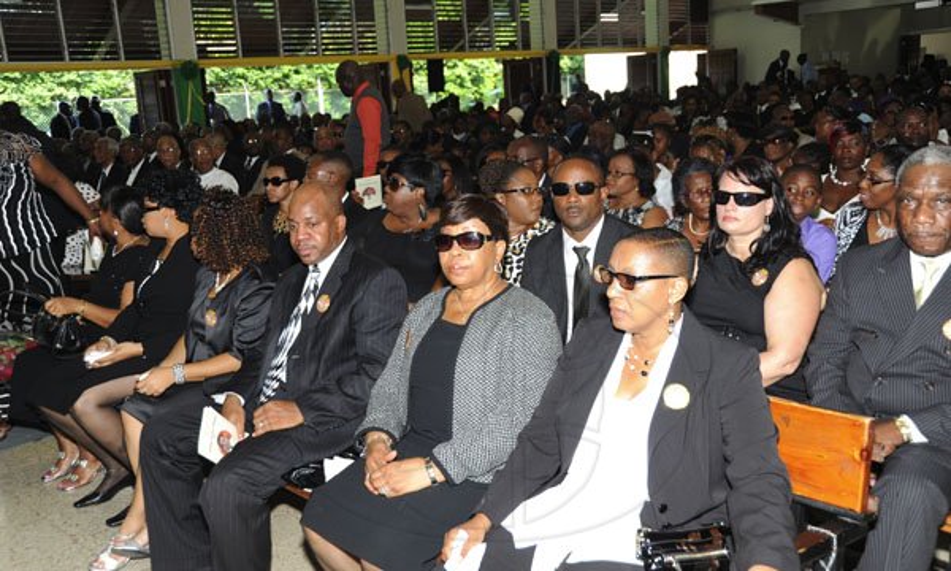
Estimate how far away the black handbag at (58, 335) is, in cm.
481.2
